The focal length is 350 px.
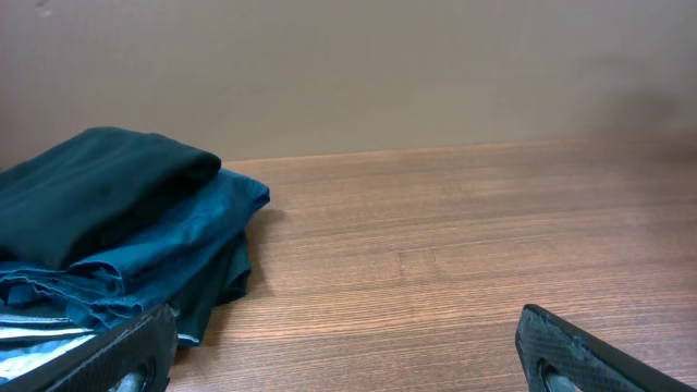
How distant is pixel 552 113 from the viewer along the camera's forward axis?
1.999ft

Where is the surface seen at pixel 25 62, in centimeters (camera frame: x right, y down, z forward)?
(-46.9, -19.4, 50.8)

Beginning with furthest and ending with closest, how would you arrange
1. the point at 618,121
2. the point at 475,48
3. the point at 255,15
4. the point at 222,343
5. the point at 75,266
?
the point at 618,121 → the point at 475,48 → the point at 255,15 → the point at 222,343 → the point at 75,266

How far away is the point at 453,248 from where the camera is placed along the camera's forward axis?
15.09 inches

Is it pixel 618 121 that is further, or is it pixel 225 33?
pixel 618 121

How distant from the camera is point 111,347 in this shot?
7.0 centimetres

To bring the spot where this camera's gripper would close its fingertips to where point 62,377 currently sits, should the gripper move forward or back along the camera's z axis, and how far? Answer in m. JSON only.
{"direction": "back", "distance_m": 0.036}

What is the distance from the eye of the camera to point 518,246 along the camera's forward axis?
15.04 inches

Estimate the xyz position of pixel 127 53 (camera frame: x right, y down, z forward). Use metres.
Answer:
(-0.323, -0.209, 0.511)

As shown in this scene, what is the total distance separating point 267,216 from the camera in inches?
17.98

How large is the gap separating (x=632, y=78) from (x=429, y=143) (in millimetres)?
349

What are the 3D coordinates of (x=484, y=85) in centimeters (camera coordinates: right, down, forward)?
(21.9, -18.2, 57.4)

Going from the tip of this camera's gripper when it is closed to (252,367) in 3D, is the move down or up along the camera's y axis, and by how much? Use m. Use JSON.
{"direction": "down", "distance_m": 0.098}

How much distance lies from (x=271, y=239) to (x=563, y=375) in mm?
364

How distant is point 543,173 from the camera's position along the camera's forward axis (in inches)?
20.57

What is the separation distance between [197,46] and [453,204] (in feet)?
1.403

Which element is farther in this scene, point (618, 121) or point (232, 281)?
point (618, 121)

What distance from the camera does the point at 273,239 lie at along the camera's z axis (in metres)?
0.414

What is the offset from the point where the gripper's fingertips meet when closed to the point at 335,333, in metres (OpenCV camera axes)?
(-0.010, 0.081, 0.200)

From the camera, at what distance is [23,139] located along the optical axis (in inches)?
22.57

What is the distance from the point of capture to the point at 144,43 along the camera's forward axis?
0.504 m

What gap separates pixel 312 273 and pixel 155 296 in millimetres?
148

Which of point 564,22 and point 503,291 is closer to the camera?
point 503,291

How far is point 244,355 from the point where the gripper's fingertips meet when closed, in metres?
0.223

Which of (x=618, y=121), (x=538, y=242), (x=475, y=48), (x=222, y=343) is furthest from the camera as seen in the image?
(x=618, y=121)

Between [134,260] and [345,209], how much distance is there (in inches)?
10.26

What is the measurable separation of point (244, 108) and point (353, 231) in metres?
0.293
